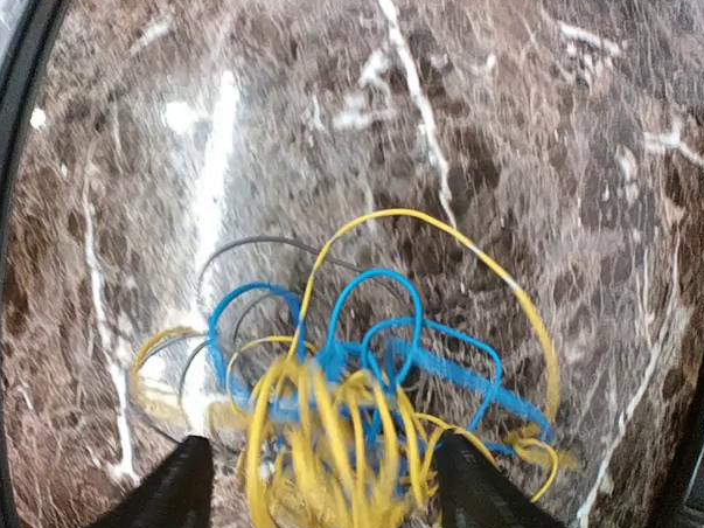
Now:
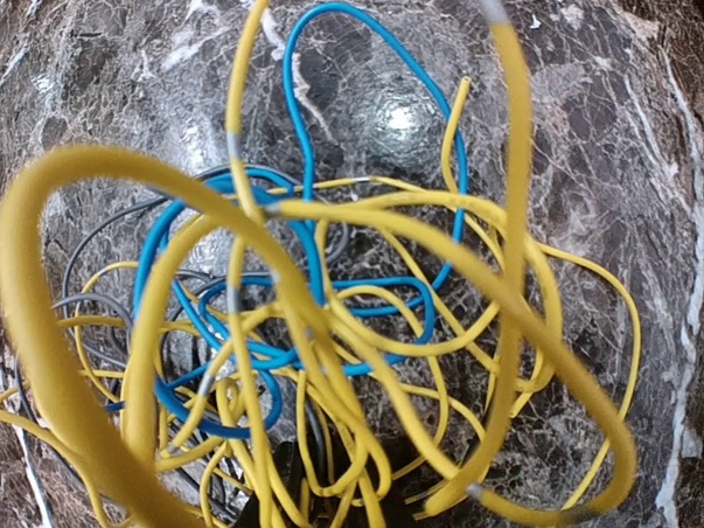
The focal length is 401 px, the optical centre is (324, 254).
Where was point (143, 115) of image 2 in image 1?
[310, 160]
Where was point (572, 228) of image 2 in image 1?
[578, 339]
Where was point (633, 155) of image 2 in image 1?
[629, 303]
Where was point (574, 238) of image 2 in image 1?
[578, 346]
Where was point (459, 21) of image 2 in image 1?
[559, 177]
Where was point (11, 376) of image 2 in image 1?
[123, 339]
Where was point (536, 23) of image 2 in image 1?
[606, 194]
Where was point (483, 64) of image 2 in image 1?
[564, 217]
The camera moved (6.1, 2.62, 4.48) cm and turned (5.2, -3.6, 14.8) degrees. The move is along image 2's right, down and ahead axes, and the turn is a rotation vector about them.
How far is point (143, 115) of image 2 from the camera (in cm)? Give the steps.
In image 1: (310, 160)
Lens distortion: too large to triangulate
Depth by eye ~ 12.6 cm
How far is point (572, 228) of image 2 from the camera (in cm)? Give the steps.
In image 1: (578, 339)
Lens distortion: too large to triangulate
Depth by eye ~ 9.3 cm
